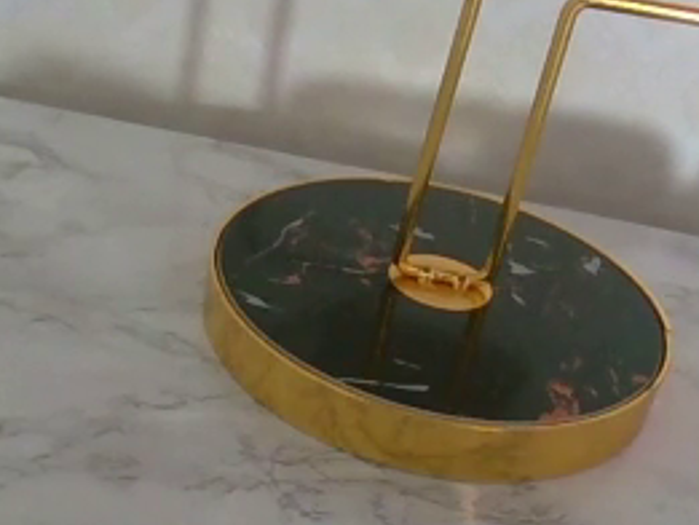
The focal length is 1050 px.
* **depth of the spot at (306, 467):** 295 mm
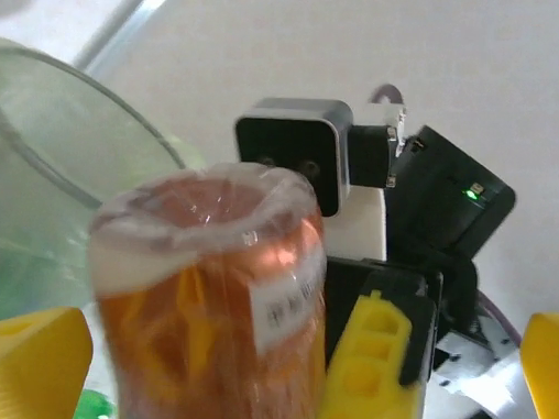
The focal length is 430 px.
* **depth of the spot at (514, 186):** 658 mm
